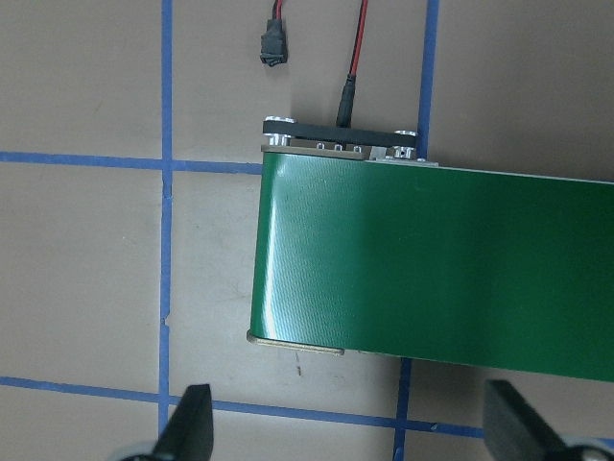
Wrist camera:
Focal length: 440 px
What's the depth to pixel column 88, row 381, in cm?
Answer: 46.6 centimeters.
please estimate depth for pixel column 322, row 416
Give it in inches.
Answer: 17.4 inches.
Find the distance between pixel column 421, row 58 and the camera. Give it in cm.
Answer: 39.2 centimeters.
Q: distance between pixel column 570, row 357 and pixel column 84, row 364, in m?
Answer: 0.453 meters.
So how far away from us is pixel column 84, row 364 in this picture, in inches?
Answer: 18.3 inches.
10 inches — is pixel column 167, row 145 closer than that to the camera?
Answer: No.
